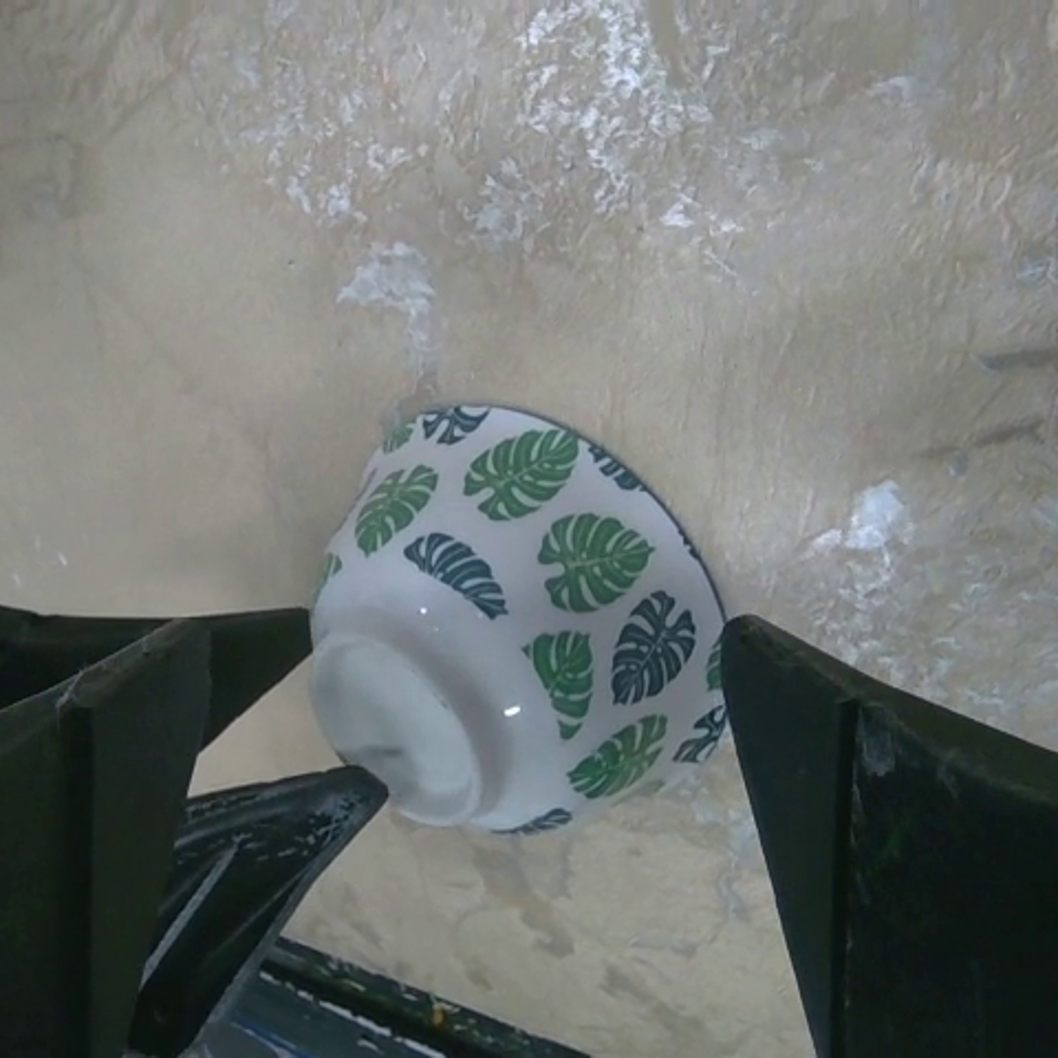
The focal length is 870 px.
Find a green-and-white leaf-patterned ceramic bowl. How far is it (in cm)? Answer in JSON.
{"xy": [521, 616], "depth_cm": 18.3}
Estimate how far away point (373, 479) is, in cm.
22.6
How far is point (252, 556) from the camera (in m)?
0.31
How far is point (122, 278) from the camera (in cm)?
28.6
